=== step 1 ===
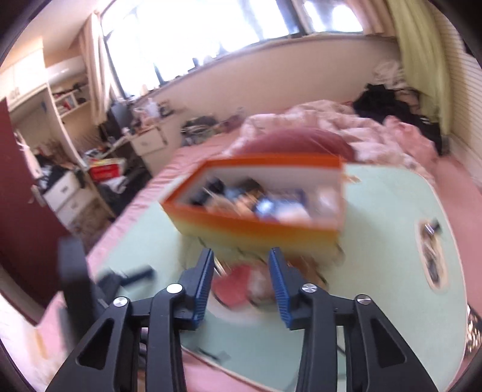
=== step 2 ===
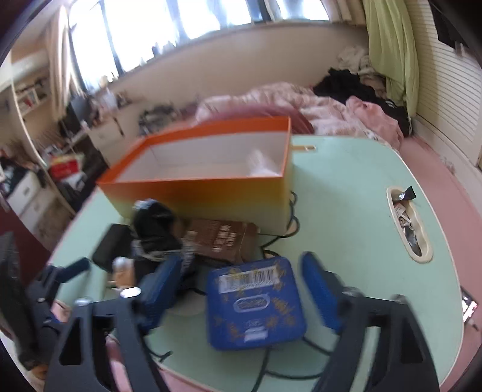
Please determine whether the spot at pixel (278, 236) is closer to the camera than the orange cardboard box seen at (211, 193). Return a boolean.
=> False
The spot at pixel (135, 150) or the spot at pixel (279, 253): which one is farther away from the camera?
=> The spot at pixel (135, 150)
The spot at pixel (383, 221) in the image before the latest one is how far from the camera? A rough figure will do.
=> 9 inches
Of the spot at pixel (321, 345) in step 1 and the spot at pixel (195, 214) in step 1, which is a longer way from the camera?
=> The spot at pixel (195, 214) in step 1
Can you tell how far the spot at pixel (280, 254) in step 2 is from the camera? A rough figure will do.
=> 6 inches
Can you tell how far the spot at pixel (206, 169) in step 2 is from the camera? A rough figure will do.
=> 11 inches
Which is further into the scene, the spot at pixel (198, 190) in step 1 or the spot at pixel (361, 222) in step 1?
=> The spot at pixel (198, 190) in step 1
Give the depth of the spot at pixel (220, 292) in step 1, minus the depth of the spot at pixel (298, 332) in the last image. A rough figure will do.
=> 6 inches
